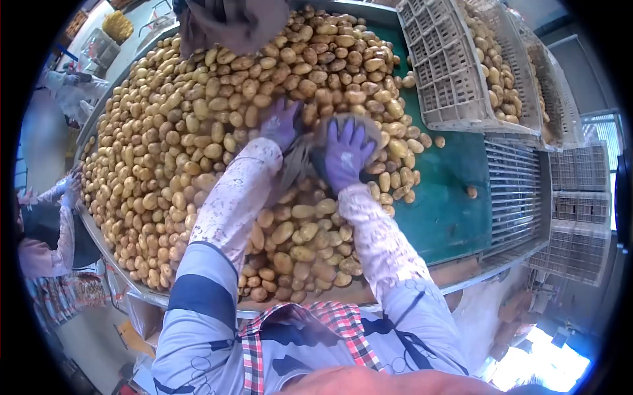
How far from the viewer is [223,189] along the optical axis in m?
0.280

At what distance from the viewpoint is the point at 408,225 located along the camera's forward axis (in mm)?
550

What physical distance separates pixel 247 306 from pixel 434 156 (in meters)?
0.697

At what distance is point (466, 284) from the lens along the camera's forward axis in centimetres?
47.9

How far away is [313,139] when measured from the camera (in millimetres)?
442

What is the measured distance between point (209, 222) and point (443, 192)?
63.0cm

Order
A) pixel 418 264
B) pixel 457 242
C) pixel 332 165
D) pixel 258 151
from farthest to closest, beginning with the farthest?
pixel 457 242
pixel 332 165
pixel 258 151
pixel 418 264

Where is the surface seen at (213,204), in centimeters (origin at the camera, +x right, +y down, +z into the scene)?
(-15.8, 0.5, 26.0)

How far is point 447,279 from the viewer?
0.511 metres

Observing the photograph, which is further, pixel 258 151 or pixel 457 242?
pixel 457 242

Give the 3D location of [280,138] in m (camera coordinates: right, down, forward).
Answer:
(-0.083, -0.124, 0.377)

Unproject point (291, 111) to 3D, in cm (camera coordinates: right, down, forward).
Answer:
(-6.9, -19.7, 40.8)

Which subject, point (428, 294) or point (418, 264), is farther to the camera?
point (418, 264)

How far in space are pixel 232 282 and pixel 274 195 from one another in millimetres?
238

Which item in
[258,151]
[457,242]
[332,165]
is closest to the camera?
[258,151]

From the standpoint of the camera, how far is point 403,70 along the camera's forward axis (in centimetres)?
55.0

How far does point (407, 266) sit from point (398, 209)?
0.904 feet

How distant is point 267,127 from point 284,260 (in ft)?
0.987

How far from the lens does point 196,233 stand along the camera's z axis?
22.9cm

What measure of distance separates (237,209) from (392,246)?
0.853ft

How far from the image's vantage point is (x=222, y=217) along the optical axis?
251 mm

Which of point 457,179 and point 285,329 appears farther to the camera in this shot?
point 457,179

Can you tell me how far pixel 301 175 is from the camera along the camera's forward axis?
411 millimetres
